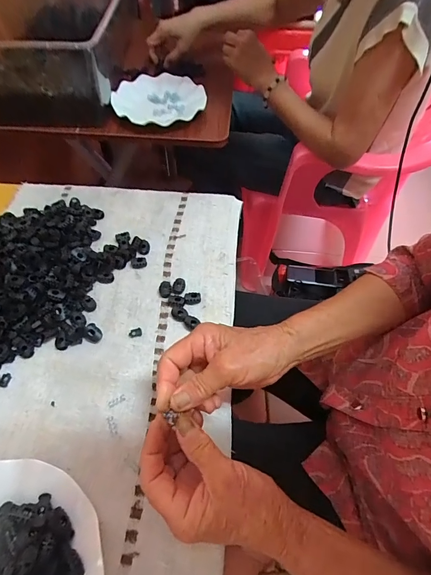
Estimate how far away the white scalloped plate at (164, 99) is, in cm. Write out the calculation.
Endpoints: (110, 99), (207, 99)
Real size ~ 19.9 cm
Apparent size = 207 - 110 = 97 px
Focal length ~ 340 px
Depth = focal length * real size / apparent size = 340 * 19.9 / 97 = 69.8 cm
